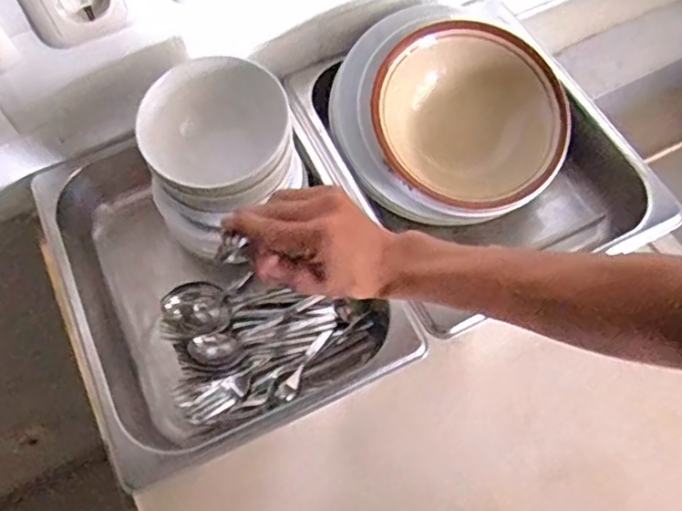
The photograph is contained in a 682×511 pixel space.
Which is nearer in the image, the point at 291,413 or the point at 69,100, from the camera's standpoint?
the point at 291,413

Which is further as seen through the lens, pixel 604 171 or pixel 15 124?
pixel 604 171

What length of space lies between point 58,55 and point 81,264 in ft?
0.612

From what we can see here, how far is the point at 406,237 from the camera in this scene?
44.3cm

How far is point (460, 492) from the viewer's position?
534 mm

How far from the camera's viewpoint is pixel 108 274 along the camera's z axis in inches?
23.86

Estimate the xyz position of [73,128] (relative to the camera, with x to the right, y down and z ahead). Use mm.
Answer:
(-252, -120, 581)

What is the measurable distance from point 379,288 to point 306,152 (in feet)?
0.686

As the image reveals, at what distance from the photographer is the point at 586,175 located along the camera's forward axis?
646 mm

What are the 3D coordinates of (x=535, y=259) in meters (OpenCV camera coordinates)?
(0.134, 0.003, 0.424)

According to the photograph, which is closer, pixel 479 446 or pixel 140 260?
pixel 479 446

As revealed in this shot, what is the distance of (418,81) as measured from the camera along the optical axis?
1.871ft

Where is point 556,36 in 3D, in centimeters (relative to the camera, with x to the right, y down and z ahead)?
(34.9, -35.4, 100.2)

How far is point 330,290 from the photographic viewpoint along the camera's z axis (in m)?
0.439

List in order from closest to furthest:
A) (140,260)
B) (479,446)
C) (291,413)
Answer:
(291,413) → (479,446) → (140,260)

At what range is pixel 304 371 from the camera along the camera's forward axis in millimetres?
554

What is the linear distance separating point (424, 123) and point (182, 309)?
28.3 cm

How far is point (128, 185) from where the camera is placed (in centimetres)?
63.2

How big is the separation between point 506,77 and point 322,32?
191 mm

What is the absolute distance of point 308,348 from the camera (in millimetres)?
577

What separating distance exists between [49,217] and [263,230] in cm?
26.7

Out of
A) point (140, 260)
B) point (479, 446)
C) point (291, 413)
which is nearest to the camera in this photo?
point (291, 413)

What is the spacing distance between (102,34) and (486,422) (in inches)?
18.42
